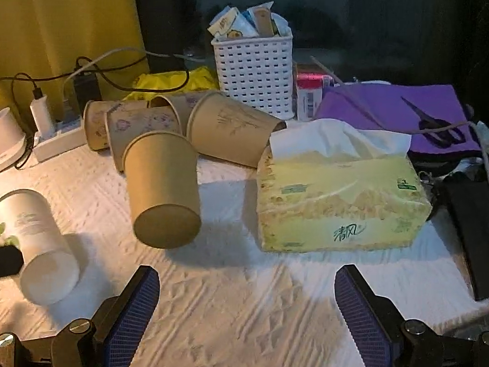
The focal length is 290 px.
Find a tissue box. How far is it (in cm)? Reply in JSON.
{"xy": [313, 204], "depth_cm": 18.2}
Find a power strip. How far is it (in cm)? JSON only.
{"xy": [70, 135], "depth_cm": 36.6}
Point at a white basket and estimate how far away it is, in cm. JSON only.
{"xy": [254, 68], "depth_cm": 33.7}
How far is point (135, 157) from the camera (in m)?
0.226
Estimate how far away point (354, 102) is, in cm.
32.7
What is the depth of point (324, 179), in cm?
18.9
